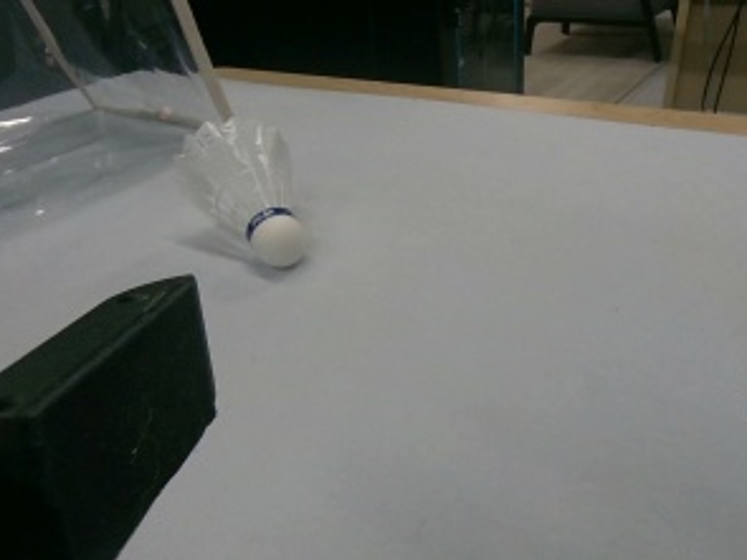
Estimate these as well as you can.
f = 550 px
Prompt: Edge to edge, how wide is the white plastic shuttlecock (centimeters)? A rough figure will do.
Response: The white plastic shuttlecock is approximately 4cm in width.

